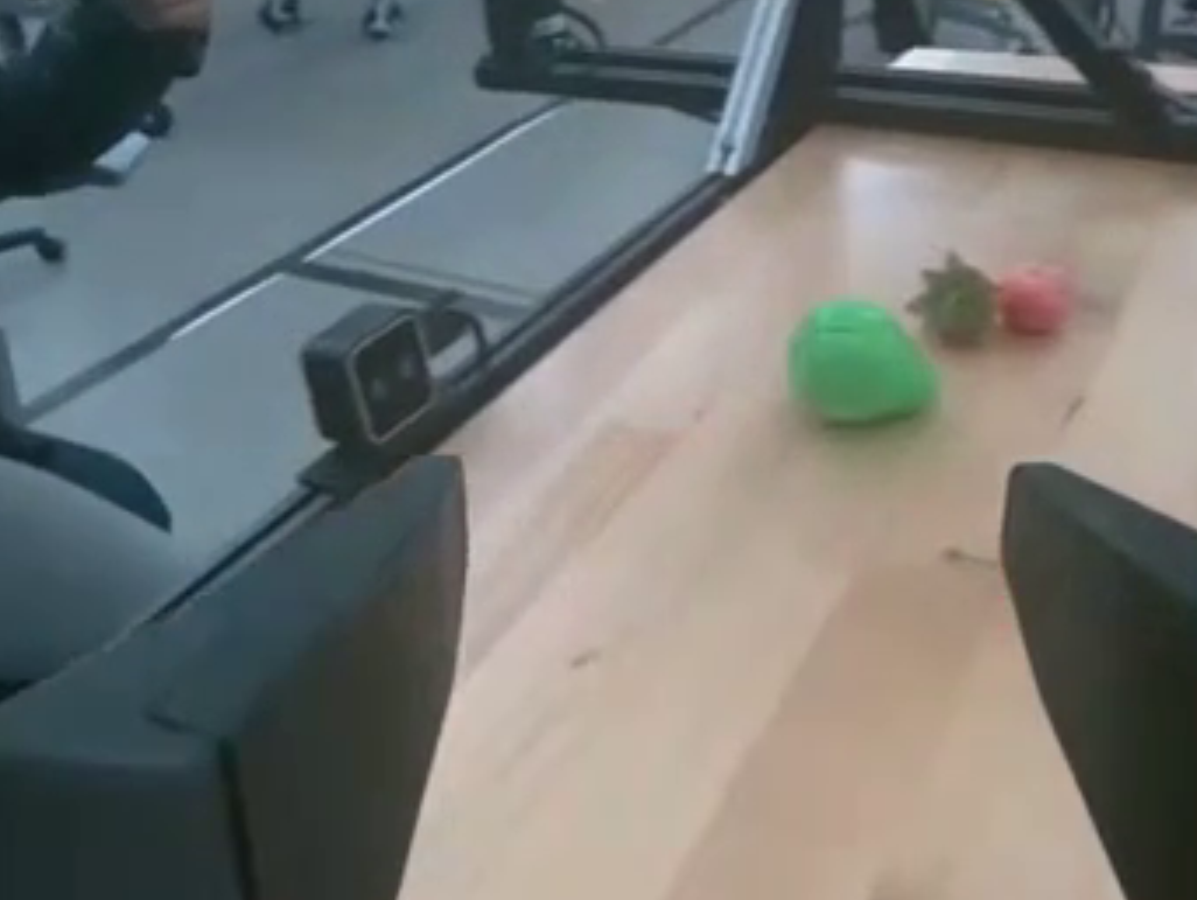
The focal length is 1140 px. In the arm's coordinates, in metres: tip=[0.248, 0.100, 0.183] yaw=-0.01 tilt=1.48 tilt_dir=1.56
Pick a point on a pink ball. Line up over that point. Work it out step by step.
Pink ball: at (1034, 288)
Where the gripper would land: below the picture
Error right in the picture ~ 0.162 m
Error up in the picture ~ 0.382 m
Picture right, in the arm's axes = (cos(yaw), sin(yaw)) = (cos(-0.01), sin(-0.01)) = (1.000, -0.010)
Picture up, in the arm's axes = (-sin(yaw), cos(yaw)) = (0.010, 1.000)
Move = error right * picture right + error up * picture up = 0.162 * (1.000, -0.010) + 0.382 * (0.010, 1.000) = (0.166, 0.380) m
Target = tip + move = (0.248, 0.100) + (0.166, 0.380) = (0.414, 0.480) m
Length of the move = sqrt(0.166**2 + 0.380**2) = 0.415 m
Lined up before moving (within 0.02 m)? 0.415 >= 0.02, so no
